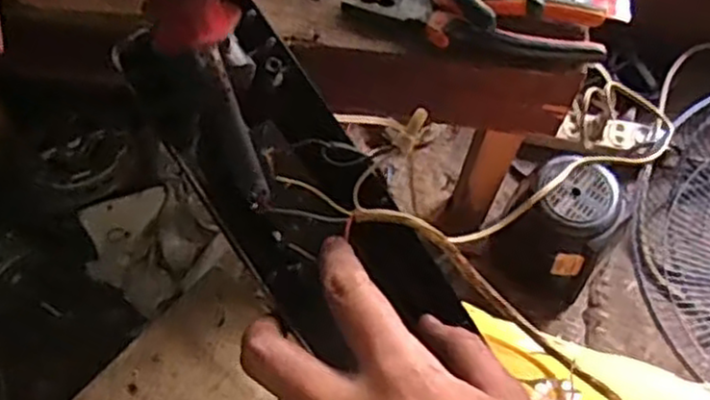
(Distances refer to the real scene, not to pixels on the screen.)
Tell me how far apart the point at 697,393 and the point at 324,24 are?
1.148 ft

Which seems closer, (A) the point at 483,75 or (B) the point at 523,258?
(A) the point at 483,75

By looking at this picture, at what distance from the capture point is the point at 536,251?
79.8 centimetres

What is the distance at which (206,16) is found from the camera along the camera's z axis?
24.1cm

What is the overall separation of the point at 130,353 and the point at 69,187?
0.228 meters

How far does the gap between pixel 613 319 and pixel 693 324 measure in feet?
0.259

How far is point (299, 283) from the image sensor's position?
1.049 ft

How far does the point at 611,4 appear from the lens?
572 mm

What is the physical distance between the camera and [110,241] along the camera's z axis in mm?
772

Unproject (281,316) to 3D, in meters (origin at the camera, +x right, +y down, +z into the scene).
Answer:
(-0.032, 0.050, 0.315)

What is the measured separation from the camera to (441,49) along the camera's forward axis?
21.20 inches

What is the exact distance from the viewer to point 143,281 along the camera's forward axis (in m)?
0.731

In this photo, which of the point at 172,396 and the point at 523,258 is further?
the point at 523,258

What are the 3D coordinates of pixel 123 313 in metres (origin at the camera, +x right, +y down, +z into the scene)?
(-0.243, 0.120, 0.768)

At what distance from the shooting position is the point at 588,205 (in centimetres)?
70.6

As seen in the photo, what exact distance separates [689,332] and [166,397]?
51.6 cm

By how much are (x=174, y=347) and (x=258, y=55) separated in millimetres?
338

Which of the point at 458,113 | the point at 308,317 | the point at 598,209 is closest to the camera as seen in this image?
the point at 308,317

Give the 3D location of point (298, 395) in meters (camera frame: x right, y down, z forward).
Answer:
(-0.021, 0.073, 0.273)

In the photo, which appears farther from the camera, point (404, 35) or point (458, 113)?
point (458, 113)

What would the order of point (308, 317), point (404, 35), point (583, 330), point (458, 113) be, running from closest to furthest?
point (308, 317)
point (404, 35)
point (458, 113)
point (583, 330)

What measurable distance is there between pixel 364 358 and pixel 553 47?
1.127 ft

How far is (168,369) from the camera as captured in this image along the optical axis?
1.937 feet
